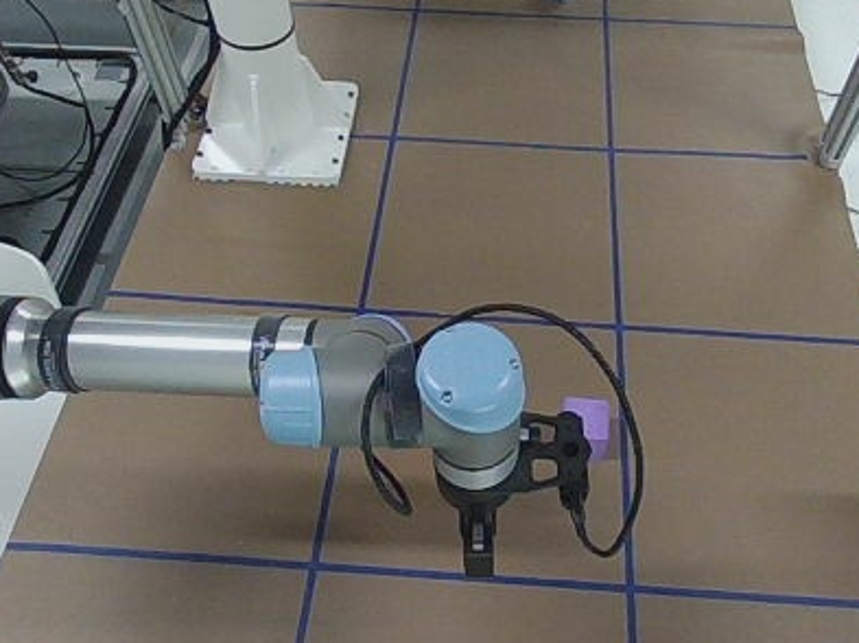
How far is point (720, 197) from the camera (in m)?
1.40
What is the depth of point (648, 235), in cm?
134.3
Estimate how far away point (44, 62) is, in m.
2.77
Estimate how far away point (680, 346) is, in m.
1.22
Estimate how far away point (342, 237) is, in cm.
134.3
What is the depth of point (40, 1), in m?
3.23
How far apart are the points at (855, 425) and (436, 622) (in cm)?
64.5
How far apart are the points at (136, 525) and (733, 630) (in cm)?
76.3
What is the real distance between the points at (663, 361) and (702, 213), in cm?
32.2
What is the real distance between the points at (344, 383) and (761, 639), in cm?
67.1
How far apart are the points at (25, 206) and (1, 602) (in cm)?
169.2
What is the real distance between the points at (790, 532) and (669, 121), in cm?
80.4
